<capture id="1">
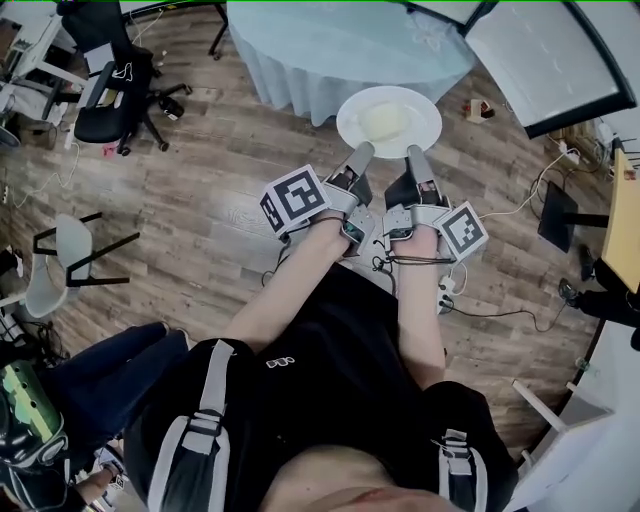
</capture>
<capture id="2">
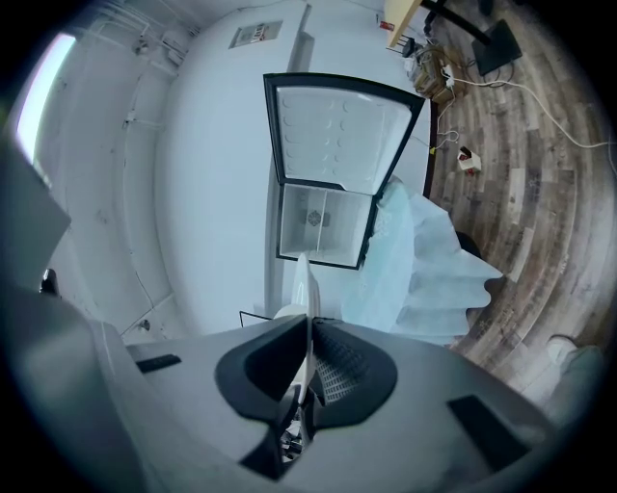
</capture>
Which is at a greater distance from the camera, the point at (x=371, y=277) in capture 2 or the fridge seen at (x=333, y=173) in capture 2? The point at (x=371, y=277) in capture 2
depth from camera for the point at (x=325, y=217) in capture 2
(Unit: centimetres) ~87.1 centimeters
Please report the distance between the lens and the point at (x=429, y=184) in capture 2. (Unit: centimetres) ~108.3 centimeters
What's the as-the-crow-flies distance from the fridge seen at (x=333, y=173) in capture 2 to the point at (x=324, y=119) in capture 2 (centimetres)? ~20.3 centimeters
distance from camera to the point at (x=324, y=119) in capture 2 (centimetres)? ~35.1 centimeters
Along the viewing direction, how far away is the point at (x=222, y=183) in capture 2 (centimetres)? ~110.7 centimeters
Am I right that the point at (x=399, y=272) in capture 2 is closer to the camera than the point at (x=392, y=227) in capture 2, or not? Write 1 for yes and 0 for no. 1
